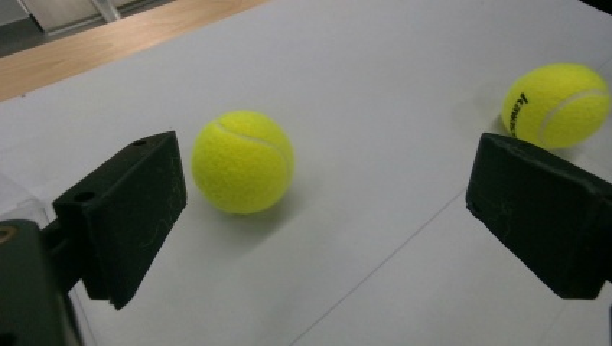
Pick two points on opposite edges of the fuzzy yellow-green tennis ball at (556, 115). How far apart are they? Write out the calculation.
Real size ≈ 6.3 cm
Edge pixels: (556, 64), (556, 147)
Apparent size = 147 - 64 = 83 px
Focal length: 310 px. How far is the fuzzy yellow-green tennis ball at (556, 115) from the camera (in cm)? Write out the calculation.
Depth = focal length * real size / apparent size = 310 * 6.3 / 83 = 23.5 cm
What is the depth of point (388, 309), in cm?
19.1
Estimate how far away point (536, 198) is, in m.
0.072
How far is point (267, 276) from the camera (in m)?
0.198
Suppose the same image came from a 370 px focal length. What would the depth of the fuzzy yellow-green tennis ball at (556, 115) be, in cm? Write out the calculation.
Depth = focal length * real size / apparent size = 370 * 6.3 / 83 = 28.1 cm
